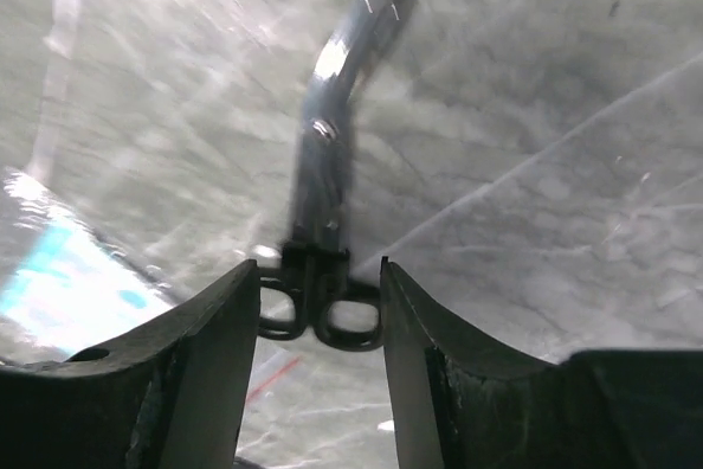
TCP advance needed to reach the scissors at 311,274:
1 cm
